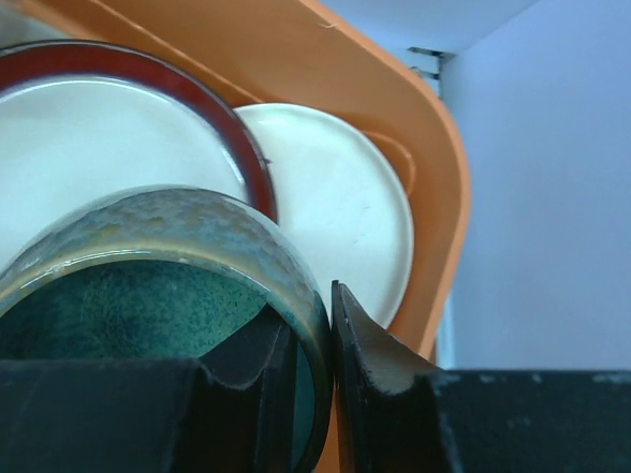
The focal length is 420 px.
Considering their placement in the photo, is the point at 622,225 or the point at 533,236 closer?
the point at 622,225

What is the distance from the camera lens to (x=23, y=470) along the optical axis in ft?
0.096

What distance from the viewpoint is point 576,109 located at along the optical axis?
0.372 m

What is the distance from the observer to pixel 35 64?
23.4 cm

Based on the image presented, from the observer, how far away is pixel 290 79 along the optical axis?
292 millimetres

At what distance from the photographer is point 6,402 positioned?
0.032 metres

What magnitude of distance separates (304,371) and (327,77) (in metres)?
0.212

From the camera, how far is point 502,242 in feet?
1.448

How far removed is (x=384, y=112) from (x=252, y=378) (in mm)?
249

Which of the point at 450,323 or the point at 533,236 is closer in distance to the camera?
the point at 533,236

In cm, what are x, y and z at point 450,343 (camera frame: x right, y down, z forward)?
(15.1, 12.0, 46.9)

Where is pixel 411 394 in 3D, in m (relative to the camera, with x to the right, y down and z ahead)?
(0.009, 0.014, 0.038)

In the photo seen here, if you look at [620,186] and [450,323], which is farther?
[450,323]

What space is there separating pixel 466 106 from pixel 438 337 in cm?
26.6

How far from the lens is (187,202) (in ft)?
0.390

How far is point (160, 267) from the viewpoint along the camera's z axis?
0.489 ft

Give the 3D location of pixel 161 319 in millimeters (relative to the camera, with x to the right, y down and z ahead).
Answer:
(-55, 29, 150)

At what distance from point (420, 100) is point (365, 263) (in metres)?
0.109

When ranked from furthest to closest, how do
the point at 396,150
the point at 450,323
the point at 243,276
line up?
the point at 450,323
the point at 396,150
the point at 243,276

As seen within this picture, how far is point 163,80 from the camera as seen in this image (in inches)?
10.25

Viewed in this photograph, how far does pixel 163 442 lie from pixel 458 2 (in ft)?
1.550

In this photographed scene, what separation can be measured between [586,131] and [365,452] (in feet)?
1.311

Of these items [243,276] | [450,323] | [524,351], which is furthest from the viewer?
[450,323]
